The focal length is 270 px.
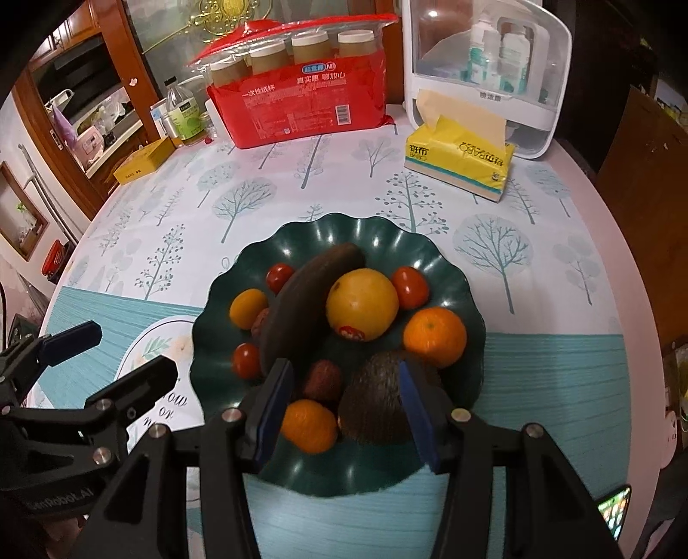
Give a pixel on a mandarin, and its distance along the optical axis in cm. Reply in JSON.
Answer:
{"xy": [434, 338], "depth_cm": 16.7}

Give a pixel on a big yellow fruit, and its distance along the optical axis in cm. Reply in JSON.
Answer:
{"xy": [362, 303], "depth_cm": 17.5}

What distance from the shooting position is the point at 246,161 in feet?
1.279

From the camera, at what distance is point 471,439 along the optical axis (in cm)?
6.5

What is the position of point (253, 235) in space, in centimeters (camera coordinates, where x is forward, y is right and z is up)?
(29.2, -10.9, 7.1)

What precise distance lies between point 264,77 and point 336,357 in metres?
0.404

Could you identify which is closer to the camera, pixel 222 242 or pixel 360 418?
pixel 360 418

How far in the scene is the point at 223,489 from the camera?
47 millimetres

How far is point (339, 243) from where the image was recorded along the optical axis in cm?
25.0

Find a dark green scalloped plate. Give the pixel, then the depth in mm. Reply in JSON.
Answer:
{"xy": [327, 228], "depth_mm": 252}

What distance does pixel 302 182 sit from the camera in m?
0.332

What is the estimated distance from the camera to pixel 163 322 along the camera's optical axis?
0.817 feet

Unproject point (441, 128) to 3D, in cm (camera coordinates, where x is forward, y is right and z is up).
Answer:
(25.9, 11.8, 20.4)

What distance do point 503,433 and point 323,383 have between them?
12.2cm

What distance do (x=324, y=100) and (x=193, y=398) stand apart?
44.2 cm

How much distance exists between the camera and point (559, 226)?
0.251 metres

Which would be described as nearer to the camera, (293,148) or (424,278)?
(424,278)

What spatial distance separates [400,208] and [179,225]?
318 mm

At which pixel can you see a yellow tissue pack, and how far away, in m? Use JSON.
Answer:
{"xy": [460, 159], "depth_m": 0.263}

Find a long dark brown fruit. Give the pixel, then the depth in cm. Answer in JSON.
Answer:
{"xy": [305, 310], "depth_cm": 18.1}

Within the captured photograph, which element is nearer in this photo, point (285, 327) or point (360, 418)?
point (360, 418)

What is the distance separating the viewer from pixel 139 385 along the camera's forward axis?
0.084m

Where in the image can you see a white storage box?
(486,65)
